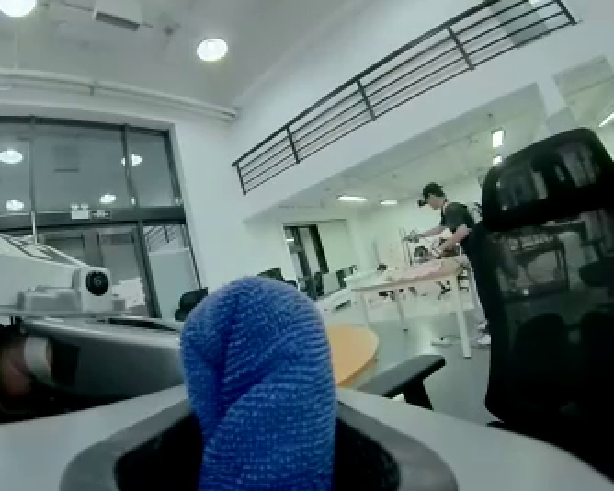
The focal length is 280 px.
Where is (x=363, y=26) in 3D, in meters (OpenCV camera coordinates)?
(0.973, -3.399, 3.695)

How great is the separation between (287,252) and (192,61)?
4.479m

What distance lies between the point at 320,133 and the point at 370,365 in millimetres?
4185

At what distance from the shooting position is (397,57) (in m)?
3.497

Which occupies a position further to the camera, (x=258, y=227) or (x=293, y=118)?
(x=258, y=227)

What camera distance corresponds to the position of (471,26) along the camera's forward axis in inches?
113.00

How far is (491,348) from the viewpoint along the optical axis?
2.079ft

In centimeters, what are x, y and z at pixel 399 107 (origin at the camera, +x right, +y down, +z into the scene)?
(131.6, -188.8, 357.8)

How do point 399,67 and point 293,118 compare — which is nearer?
point 399,67

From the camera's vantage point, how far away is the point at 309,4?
3.803 meters

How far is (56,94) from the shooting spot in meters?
2.995

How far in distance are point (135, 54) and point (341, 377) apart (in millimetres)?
5510

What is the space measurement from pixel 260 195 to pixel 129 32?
3.639 meters

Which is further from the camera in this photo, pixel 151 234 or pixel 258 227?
pixel 258 227

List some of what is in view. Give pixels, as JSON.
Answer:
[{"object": "blue terry cloth", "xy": [261, 451]}]

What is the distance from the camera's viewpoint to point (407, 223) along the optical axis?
7285mm

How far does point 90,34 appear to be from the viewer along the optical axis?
2.731 metres

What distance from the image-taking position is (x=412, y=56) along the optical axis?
3369 mm
